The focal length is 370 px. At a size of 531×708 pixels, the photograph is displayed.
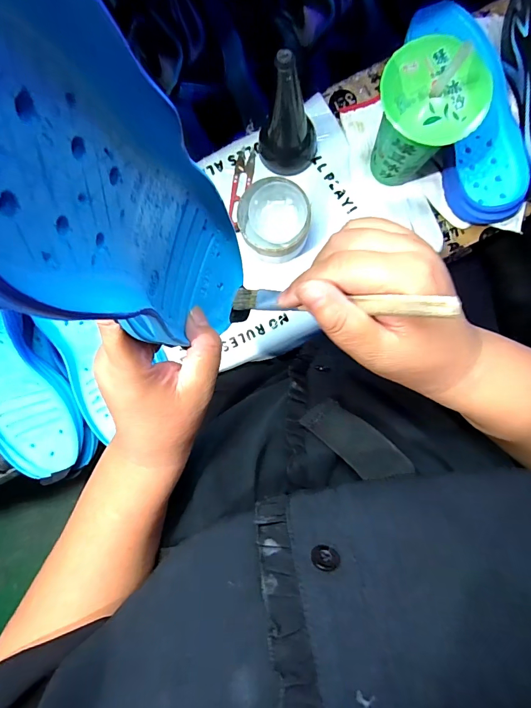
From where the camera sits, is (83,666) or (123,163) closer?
(123,163)

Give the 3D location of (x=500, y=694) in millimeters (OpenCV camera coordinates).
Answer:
(87, 126, 138)

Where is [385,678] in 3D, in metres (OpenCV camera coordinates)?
(0.046, 0.125, 0.144)

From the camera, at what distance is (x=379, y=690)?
141 millimetres

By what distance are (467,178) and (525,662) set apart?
0.449 metres

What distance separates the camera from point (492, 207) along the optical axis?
0.420 meters

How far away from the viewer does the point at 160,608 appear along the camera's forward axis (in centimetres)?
17.7

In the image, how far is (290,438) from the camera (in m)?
0.273

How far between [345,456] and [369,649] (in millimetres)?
117

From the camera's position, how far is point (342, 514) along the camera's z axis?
187 mm

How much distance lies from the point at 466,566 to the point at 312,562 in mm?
68

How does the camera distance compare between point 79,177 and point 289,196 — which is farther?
point 289,196

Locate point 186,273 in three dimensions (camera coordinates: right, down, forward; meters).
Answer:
(-0.049, -0.050, 0.232)

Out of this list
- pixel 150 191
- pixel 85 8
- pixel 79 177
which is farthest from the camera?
pixel 150 191

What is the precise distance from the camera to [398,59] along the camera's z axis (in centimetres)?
33.1

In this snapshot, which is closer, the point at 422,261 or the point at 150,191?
the point at 150,191

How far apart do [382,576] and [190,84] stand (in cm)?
58.5

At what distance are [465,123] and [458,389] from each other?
25.2 centimetres

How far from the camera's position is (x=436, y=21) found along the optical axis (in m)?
0.436

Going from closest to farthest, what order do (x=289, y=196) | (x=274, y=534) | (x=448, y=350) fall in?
(x=274, y=534) < (x=448, y=350) < (x=289, y=196)

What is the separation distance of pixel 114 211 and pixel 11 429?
0.406 meters

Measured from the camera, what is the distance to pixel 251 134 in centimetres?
46.8

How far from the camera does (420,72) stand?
32.9 centimetres
